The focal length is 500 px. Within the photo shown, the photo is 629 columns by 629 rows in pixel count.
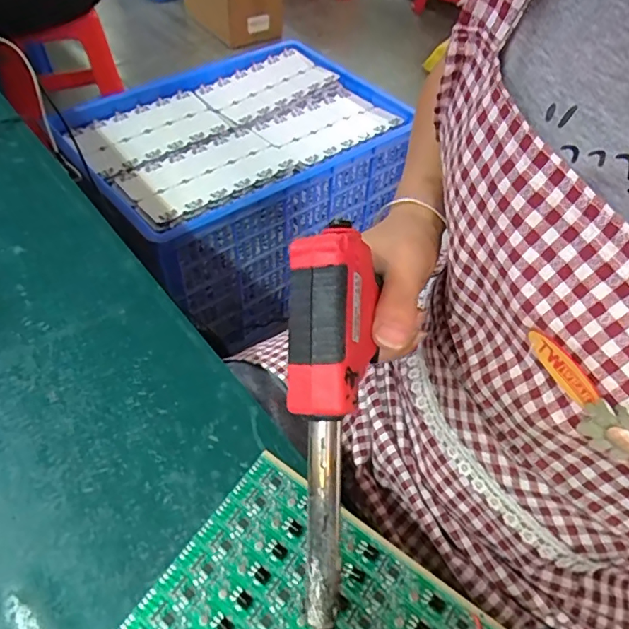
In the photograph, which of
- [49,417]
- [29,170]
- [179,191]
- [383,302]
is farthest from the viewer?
[179,191]

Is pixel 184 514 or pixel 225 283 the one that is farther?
pixel 225 283

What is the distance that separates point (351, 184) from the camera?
1088mm

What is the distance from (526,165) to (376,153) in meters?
0.90

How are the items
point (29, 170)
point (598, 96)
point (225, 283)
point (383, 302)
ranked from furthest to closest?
point (225, 283) > point (29, 170) > point (383, 302) > point (598, 96)

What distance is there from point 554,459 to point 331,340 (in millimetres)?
136

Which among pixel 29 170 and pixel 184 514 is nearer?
pixel 184 514

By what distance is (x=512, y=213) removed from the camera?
22.0 centimetres

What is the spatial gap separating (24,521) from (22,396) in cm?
7.7

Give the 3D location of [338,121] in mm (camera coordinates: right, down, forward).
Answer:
(54, -425, 1106)

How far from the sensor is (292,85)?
1.19 m

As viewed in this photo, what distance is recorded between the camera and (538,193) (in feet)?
0.69

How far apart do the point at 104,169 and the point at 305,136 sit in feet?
1.33

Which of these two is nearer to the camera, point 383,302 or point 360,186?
point 383,302

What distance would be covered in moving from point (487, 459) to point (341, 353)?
148mm

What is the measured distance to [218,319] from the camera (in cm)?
105.8

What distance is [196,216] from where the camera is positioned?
2.762 feet

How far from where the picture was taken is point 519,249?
22.1cm

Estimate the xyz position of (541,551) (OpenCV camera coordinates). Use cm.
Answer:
(13.6, 14.2, 29.9)

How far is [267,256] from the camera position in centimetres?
104.1

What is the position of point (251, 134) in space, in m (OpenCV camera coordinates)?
(-0.132, -0.375, 1.043)

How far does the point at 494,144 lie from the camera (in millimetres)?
226

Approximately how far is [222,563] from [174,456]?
66 mm
